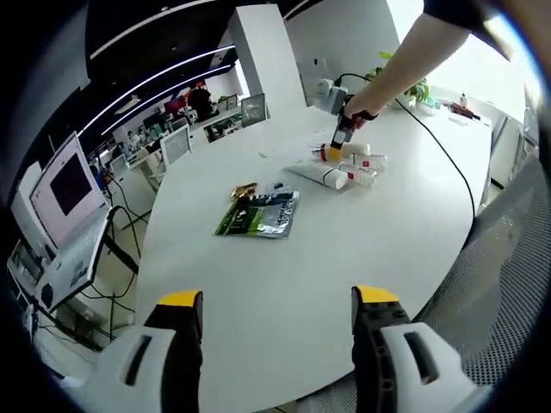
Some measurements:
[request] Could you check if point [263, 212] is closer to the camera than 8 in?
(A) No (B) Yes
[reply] A
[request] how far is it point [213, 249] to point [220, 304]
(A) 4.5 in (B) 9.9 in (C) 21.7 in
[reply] A
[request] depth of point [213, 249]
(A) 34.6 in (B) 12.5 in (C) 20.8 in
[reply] B
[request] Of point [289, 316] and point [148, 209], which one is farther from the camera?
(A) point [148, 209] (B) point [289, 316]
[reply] A
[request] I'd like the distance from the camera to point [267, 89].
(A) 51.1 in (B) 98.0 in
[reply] B
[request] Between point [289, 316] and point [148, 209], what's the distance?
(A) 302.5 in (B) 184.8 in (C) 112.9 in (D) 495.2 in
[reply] C
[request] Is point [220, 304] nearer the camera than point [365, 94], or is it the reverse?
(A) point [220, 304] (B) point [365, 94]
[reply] A
